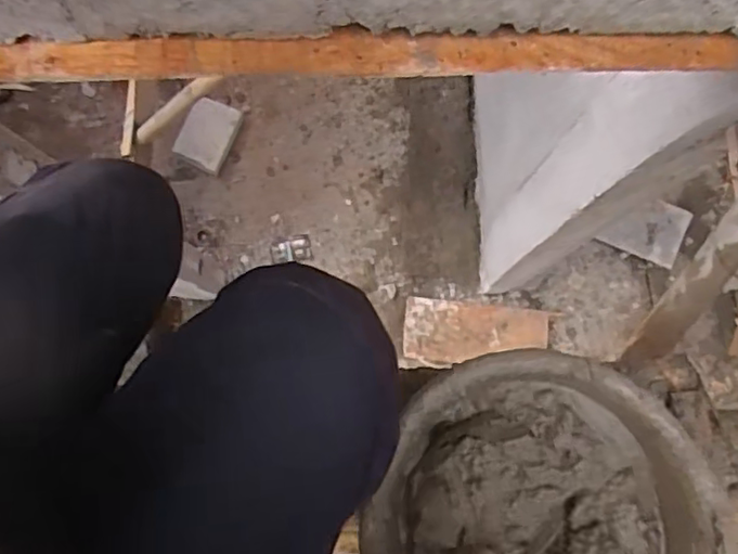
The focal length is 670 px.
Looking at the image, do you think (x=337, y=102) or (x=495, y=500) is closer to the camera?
(x=495, y=500)

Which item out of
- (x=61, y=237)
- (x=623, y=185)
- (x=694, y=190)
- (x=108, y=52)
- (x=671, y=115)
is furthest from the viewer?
(x=694, y=190)

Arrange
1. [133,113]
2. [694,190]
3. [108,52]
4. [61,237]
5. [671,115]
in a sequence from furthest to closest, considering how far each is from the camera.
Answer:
1. [694,190]
2. [133,113]
3. [671,115]
4. [108,52]
5. [61,237]

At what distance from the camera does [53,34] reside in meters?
0.57

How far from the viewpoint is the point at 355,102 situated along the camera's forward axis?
2539 millimetres

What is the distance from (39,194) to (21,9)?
15.6 cm

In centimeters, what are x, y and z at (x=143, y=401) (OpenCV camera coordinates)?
(-14.5, 7.8, 43.8)

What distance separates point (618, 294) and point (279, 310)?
2285 mm

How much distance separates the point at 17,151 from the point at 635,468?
102.1cm

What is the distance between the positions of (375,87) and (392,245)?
0.61 m

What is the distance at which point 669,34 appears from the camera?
1.956 ft

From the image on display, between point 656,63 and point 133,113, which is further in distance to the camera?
point 133,113

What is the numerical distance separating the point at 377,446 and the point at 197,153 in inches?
84.13

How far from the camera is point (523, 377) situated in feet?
1.94

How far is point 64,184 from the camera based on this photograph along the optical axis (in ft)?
1.81

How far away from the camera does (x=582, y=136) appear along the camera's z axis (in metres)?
1.29

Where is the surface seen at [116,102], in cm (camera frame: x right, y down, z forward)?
(-100.1, -69.7, 257.1)

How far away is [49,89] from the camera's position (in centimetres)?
248.8

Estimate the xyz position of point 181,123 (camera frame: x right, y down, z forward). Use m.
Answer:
(-0.688, -0.570, 2.387)

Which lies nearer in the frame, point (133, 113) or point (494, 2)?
point (494, 2)

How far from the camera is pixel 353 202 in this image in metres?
2.52

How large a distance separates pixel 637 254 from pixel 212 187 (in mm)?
1608

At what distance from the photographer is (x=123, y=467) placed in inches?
16.40
